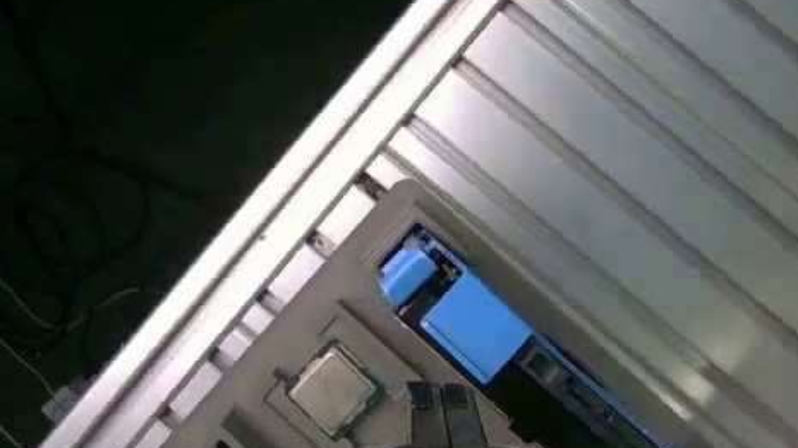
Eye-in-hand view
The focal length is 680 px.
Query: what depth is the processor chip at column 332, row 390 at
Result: The processor chip at column 332, row 390 lies at roughly 33.2 cm from the camera.
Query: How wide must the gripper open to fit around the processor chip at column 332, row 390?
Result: The processor chip at column 332, row 390 measures 3.5 cm across.
